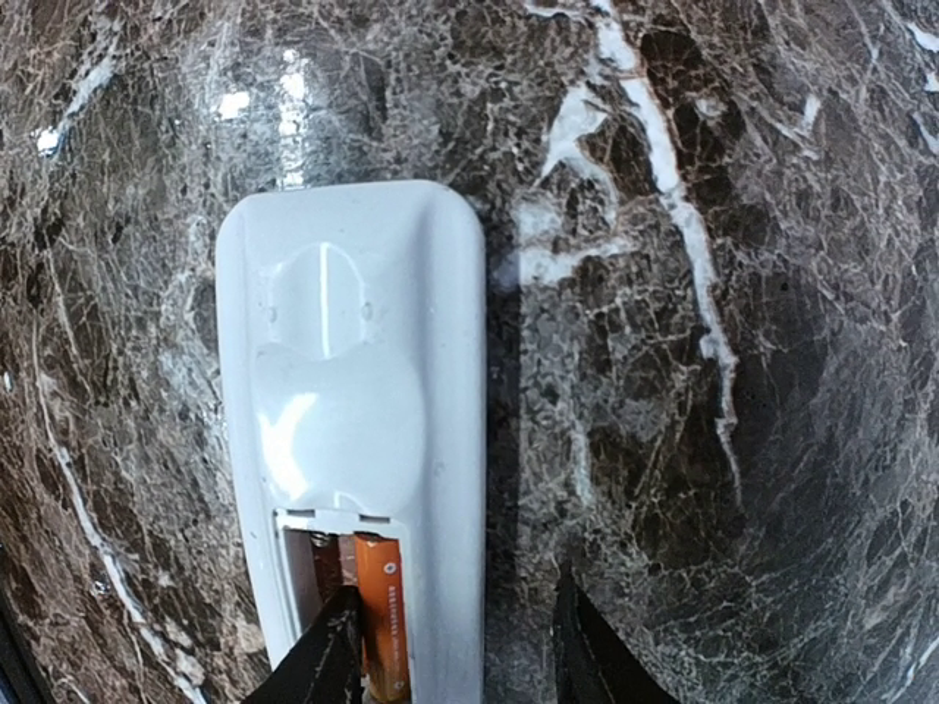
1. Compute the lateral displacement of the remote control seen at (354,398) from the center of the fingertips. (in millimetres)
16 millimetres to the left, more or less.
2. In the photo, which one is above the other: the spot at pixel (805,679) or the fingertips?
In the photo, the fingertips are above the spot at pixel (805,679).
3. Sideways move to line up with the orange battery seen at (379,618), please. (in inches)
About 0.6 inches to the left, I think.
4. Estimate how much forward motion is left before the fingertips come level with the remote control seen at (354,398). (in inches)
Roughly 0.2 inches.
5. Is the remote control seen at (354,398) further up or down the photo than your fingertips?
In the photo, the remote control seen at (354,398) appears further up.
